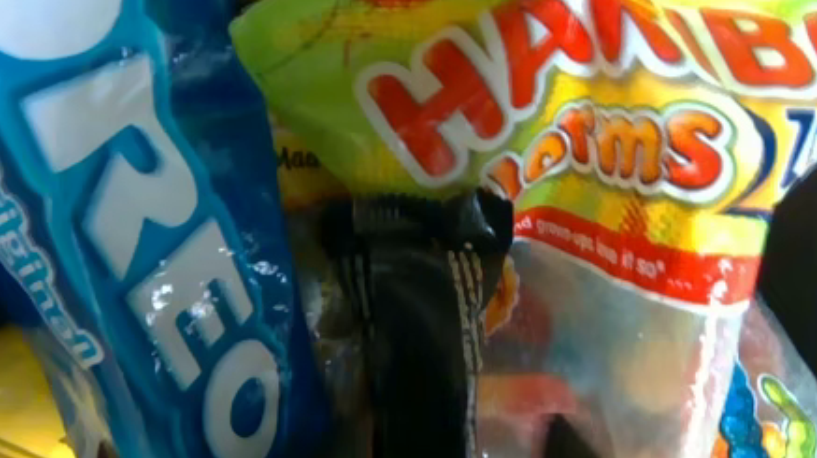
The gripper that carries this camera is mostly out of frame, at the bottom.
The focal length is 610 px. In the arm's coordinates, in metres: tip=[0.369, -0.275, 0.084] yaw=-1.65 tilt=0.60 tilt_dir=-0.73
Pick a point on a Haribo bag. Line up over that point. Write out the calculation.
Haribo bag: at (610, 55)
Spot straight below the gripper: (440, 446)
Gap right in the picture ≈ 0.026 m
Gap up in the picture ≈ 0.063 m
Picture right, in the arm's axes = (cos(yaw), sin(yaw)) = (cos(-1.65), sin(-1.65)) = (-0.079, -0.997)
Picture up, in the arm's axes = (-sin(yaw), cos(yaw)) = (0.997, -0.079)
Move = gap right × picture right + gap up × picture up = 0.026 × (-0.079, -0.997) + 0.063 × (0.997, -0.079) = (0.061, -0.031) m
New position = tip + move = (0.369, -0.275) + (0.061, -0.031) = (0.430, -0.306) m
Distance to move = √(0.061² + (-0.031)²) = 0.068 m
Already lined up (within 0.02 m)? 0.068 ≥ 0.02, so no
